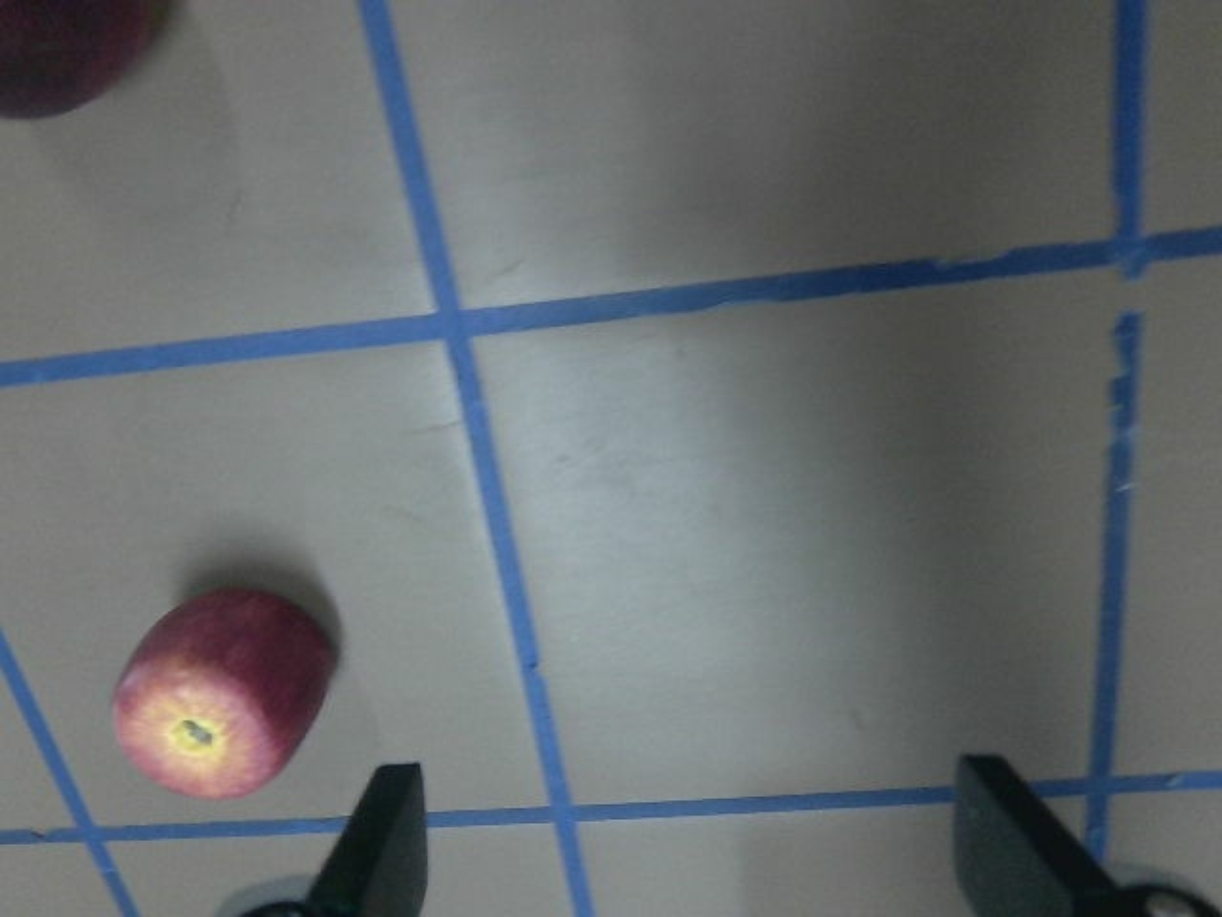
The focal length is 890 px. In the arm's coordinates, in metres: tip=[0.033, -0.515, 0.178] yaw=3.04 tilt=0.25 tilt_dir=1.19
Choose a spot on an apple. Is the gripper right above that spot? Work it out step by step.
Apple: pixel (222, 686)
Going straight down, the gripper lands at: (684, 438)
Gap right in the picture ≈ -0.169 m
Gap up in the picture ≈ -0.079 m
Picture right, in the arm's axes = (cos(yaw), sin(yaw)) = (cos(3.04), sin(3.04)) = (-0.995, 0.101)
Picture up, in the arm's axes = (-sin(yaw), cos(yaw)) = (-0.101, -0.995)
Move = gap right * picture right + gap up * picture up = -0.169 * (-0.995, 0.101) + (-0.079) * (-0.101, -0.995) = (0.176, 0.062) m
Goal = tip + move = (0.033, -0.515) + (0.176, 0.062) = (0.209, -0.453) m
Length of the move = sqrt(0.176^2 + 0.062^2) = 0.187 m
Lined up (within 0.02 m)? 0.187 >= 0.02, so no
